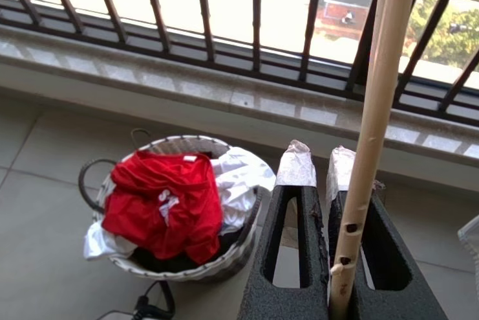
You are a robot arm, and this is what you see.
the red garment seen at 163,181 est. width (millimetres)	269
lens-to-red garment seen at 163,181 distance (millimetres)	921
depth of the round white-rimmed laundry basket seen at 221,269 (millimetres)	991
